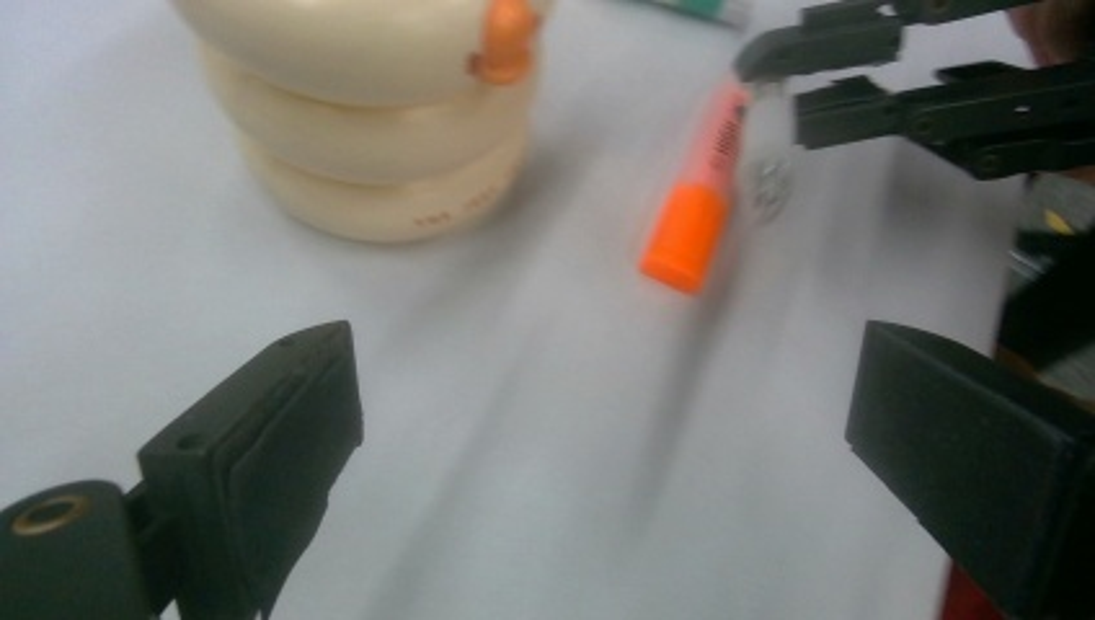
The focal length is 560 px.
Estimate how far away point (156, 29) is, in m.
0.225
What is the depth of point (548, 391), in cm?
19.2
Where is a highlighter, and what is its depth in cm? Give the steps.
Pixel: (693, 218)
Edges: (681, 174), (731, 194)
Size in pixels = √((731 - 681)² + (194 - 174)²) = 54 px
Actual size ≈ 2.2 cm
Distance from the camera = focal length · actual size / size in pixels = 560 · 2.2 / 54 = 22.8 cm
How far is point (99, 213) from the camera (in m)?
0.190
